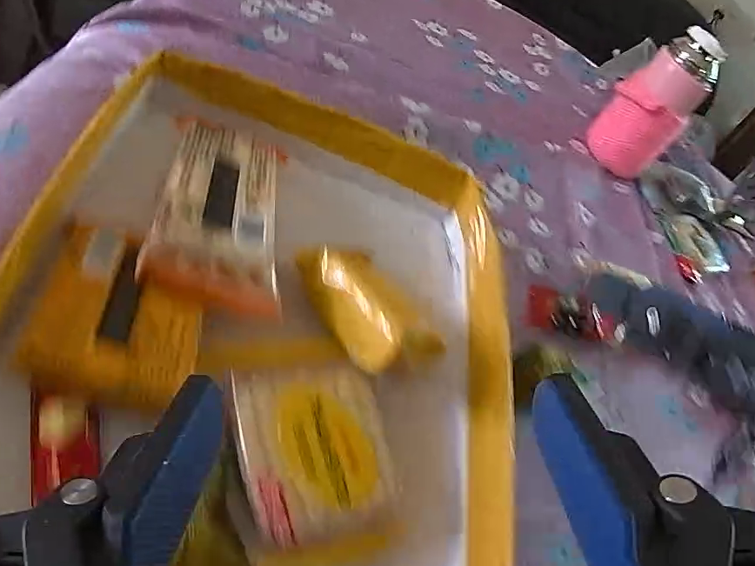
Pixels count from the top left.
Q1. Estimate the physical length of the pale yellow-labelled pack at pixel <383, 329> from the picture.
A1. ~72 mm

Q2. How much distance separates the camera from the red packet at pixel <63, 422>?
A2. ~173 mm

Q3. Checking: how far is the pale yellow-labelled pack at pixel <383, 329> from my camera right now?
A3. ~237 mm

